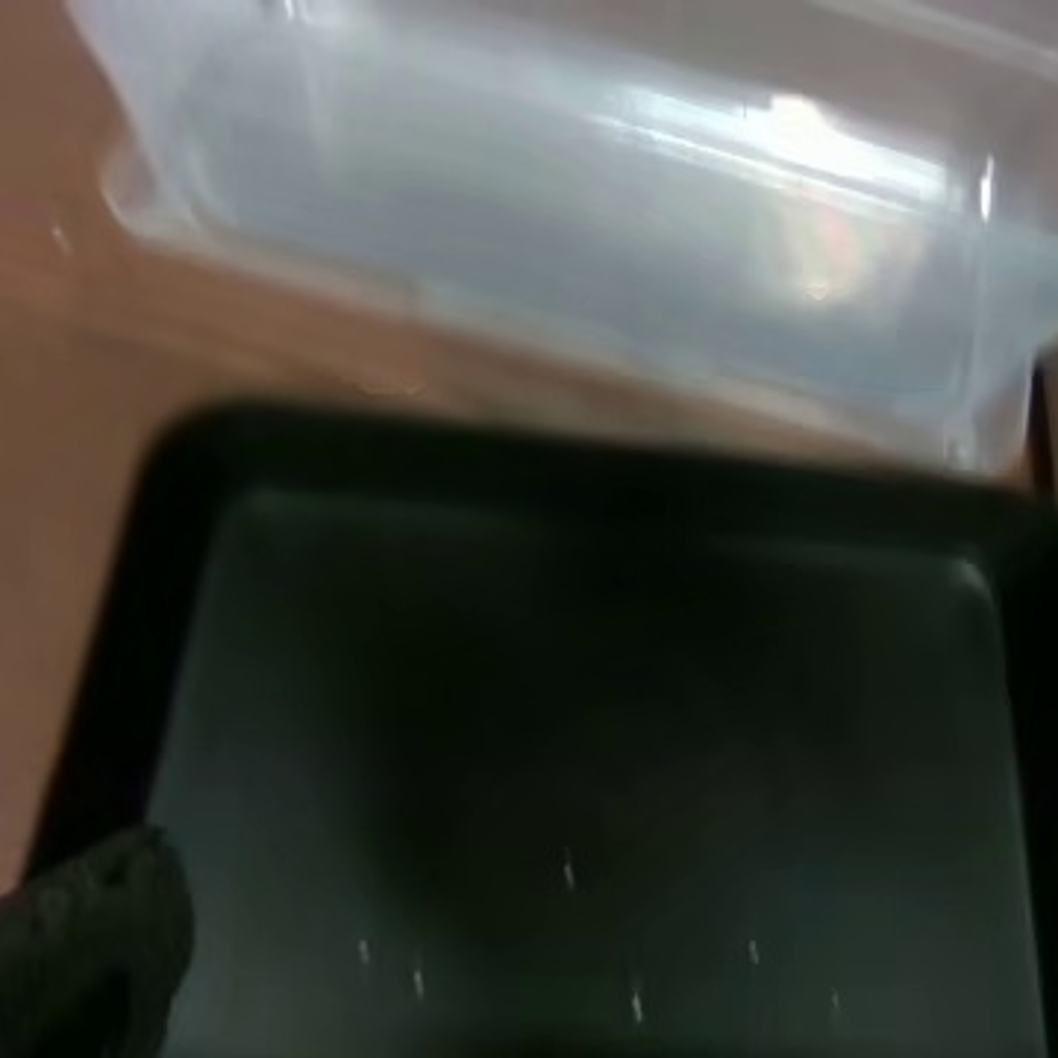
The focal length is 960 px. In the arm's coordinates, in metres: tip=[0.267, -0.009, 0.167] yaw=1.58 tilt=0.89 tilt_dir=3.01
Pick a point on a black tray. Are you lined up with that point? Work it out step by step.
Black tray: at (609, 739)
Going straight down, the gripper lands at: (508, 922)
Gap right in the image ≈ 0.026 m
Gap up in the image ≈ 0.050 m
Image right, in the arm's axes = (cos(yaw), sin(yaw)) = (cos(1.58), sin(1.58)) = (-0.009, 1.000)
Image up, in the arm's axes = (-sin(yaw), cos(yaw)) = (-1.000, -0.009)
Move = gap right × image right + gap up × image up = 0.026 × (-0.009, 1.000) + 0.050 × (-1.000, -0.009) = (-0.050, 0.026) m
New position = tip + move = (0.267, -0.009) + (-0.050, 0.026) = (0.217, 0.017) m
Distance to move = √((-0.050)² + 0.026²) = 0.056 m
Lined up (within 0.02 m)? 0.056 ≥ 0.02, so no
